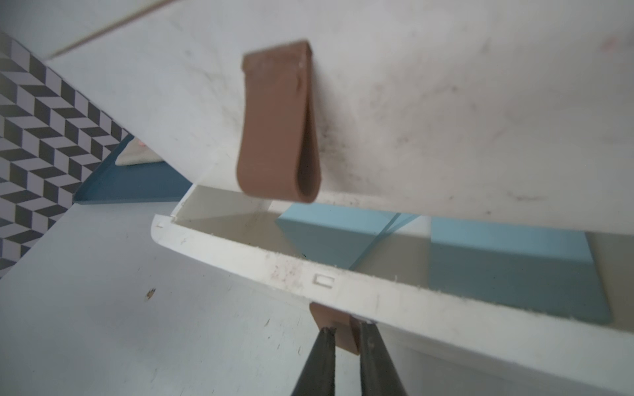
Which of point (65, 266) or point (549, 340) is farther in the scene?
point (65, 266)

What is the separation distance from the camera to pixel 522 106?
0.05 metres

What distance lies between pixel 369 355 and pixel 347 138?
0.216 ft

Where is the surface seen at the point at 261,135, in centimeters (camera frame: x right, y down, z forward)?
(-1.8, -1.8, 6.1)

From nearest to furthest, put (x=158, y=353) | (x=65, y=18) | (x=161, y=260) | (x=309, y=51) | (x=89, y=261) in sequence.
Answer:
1. (x=309, y=51)
2. (x=65, y=18)
3. (x=158, y=353)
4. (x=161, y=260)
5. (x=89, y=261)

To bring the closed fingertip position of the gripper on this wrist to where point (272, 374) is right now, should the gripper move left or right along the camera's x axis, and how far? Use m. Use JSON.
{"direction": "left", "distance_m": 0.041}

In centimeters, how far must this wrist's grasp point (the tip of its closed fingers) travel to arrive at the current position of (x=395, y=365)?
5.6

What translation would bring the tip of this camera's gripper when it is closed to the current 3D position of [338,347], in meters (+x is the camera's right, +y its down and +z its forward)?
(0.001, 0.025, 0.032)

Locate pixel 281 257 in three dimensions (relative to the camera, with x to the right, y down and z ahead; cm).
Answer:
(-2.2, 2.3, 10.6)

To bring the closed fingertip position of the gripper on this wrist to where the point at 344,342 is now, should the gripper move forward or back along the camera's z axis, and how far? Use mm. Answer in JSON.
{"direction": "forward", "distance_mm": 23}

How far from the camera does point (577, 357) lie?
6.2 centimetres

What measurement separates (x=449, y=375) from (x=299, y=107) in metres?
0.14

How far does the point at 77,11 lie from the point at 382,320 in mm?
142

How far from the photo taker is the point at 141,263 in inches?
9.24

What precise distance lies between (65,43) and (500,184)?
0.17m

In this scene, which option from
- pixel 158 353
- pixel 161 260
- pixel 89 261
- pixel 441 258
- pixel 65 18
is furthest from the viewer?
pixel 89 261

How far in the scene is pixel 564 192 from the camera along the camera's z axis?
0.06 meters

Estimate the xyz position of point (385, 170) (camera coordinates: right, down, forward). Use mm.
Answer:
(20, -12, 78)

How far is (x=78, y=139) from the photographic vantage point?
15.32 inches

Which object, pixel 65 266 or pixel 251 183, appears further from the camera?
pixel 65 266

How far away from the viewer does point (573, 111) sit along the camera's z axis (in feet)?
0.15

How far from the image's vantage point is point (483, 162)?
63mm

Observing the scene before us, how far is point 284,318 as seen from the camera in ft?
0.52

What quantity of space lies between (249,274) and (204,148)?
0.07 metres

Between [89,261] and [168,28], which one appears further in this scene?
[89,261]

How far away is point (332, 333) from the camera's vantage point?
8.3 centimetres

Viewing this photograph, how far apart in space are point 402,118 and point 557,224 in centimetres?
6.2
